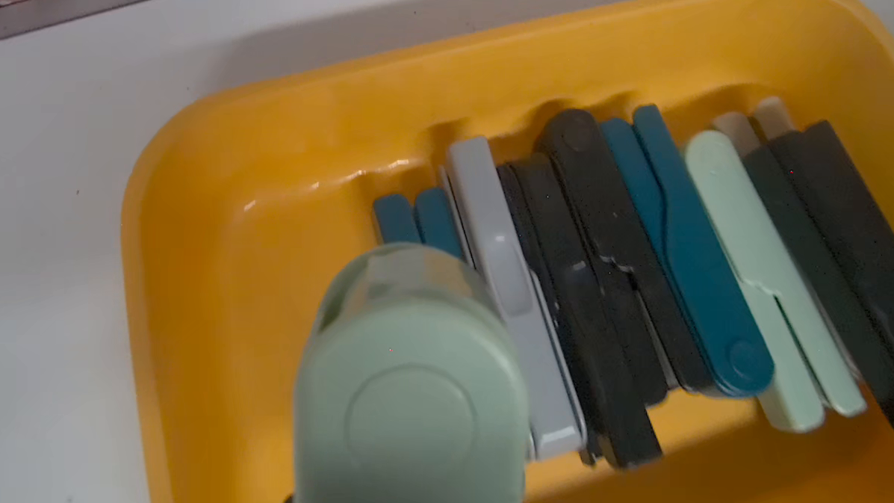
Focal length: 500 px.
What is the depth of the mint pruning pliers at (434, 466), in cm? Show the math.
Real size ≈ 3.3 cm
Endpoints: (293, 465), (525, 468)
Size in the image = √((525 - 293)² + (468 - 465)²) = 232 px
Distance = focal length × real size / size in the image = 500 × 3.3 / 232 = 7.1 cm
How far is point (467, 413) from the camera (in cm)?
6.9
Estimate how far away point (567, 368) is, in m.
0.227
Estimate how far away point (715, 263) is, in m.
0.242
